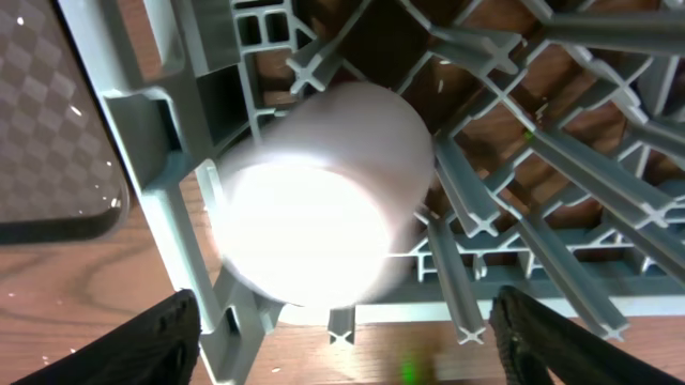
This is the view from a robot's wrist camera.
Query: In the eye-in-hand camera, how far vertically is the pink cup at 320,203 from the gripper's approach line (cm)? Number only. Use signs: + is down.
Result: -2.3
